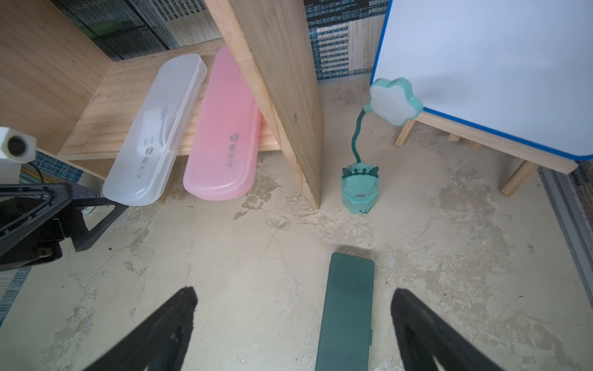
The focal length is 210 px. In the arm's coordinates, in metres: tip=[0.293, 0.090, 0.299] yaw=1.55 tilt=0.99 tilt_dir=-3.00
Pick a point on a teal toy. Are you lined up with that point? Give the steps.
Teal toy: pixel (394, 103)
Going straight down, the gripper lands at: (333, 308)
Error right in the image ≈ 0.082 m
Error up in the image ≈ 0.150 m
Image right, in the arm's axes = (cos(yaw), sin(yaw)) = (cos(1.55), sin(1.55)) = (0.021, 1.000)
Image up, in the arm's axes = (-sin(yaw), cos(yaw)) = (-1.000, 0.021)
Move = error right * image right + error up * image up = 0.082 * (0.021, 1.000) + 0.150 * (-1.000, 0.021) = (-0.148, 0.085) m
Goal = tip + move = (0.293, 0.090) + (-0.148, 0.085) = (0.145, 0.175) m
Length of the move = sqrt((-0.148)^2 + 0.085^2) = 0.171 m
Lined up (within 0.02 m)? 0.171 >= 0.02, so no
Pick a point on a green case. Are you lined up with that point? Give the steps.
Green case: pixel (346, 333)
Going straight down, the gripper lands at: (333, 308)
Error right in the image ≈ 0.017 m
Error up in the image ≈ -0.030 m
Image right, in the arm's axes = (cos(yaw), sin(yaw)) = (cos(1.55), sin(1.55)) = (0.021, 1.000)
Image up, in the arm's axes = (-sin(yaw), cos(yaw)) = (-1.000, 0.021)
Move = error right * image right + error up * image up = 0.017 * (0.021, 1.000) + (-0.030) * (-1.000, 0.021) = (0.030, 0.016) m
Goal = tip + move = (0.293, 0.090) + (0.030, 0.016) = (0.323, 0.106) m
Length of the move = sqrt(0.030^2 + 0.016^2) = 0.034 m
Lined up (within 0.02 m)? 0.034 >= 0.02, so no
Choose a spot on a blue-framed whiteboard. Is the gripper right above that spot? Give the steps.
Blue-framed whiteboard: pixel (495, 62)
Going straight down, the gripper lands at: (333, 308)
Error right in the image ≈ 0.235 m
Error up in the image ≈ 0.255 m
Image right, in the arm's axes = (cos(yaw), sin(yaw)) = (cos(1.55), sin(1.55)) = (0.021, 1.000)
Image up, in the arm's axes = (-sin(yaw), cos(yaw)) = (-1.000, 0.021)
Move = error right * image right + error up * image up = 0.235 * (0.021, 1.000) + 0.255 * (-1.000, 0.021) = (-0.250, 0.240) m
Goal = tip + move = (0.293, 0.090) + (-0.250, 0.240) = (0.043, 0.330) m
Length of the move = sqrt((-0.250)^2 + 0.240^2) = 0.347 m
Lined up (within 0.02 m)? 0.347 >= 0.02, so no
